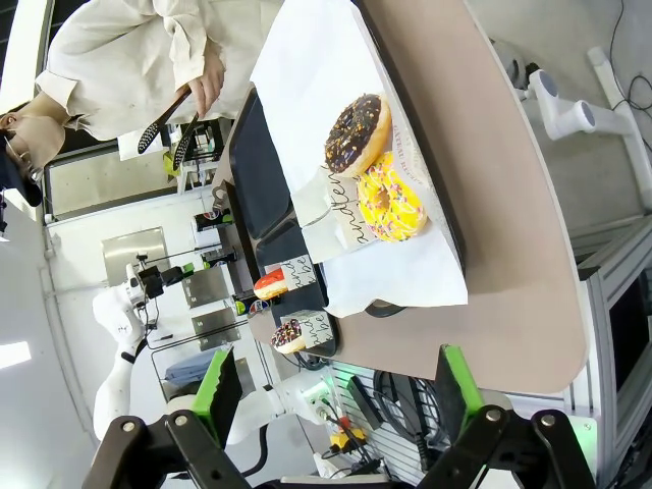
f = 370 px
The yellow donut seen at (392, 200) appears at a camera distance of 348 mm.
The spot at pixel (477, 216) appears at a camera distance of 324 mm.
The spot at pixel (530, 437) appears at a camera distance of 82 mm.
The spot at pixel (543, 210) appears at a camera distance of 257 mm.
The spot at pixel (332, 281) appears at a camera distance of 559 mm.
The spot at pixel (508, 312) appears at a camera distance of 313 mm.
